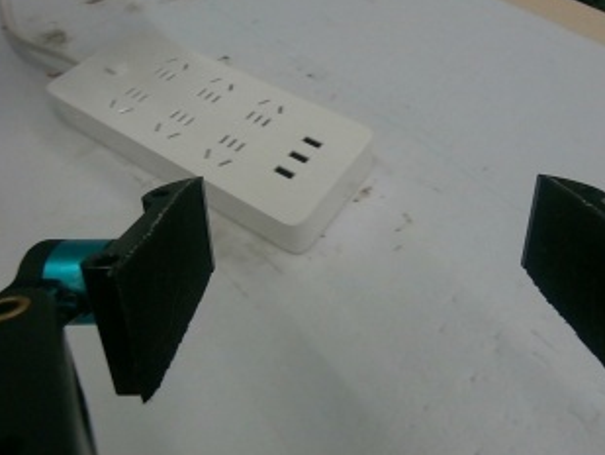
Question: Okay, how far behind the surface at <531, 312> does the strip at <214, 138> sit?
(A) 2.4 cm
(B) 4.6 cm
Answer: B

Question: Okay, how far behind the surface at <398, 350> does the surface at <541, 102> sit?
(A) 9.4 cm
(B) 6.2 cm
(C) 14.1 cm
Answer: A

Question: Okay, how far behind the surface at <132, 330> does the surface at <392, 359> sit?
(A) 6.6 cm
(B) 13.3 cm
(C) 26.9 cm
Answer: B

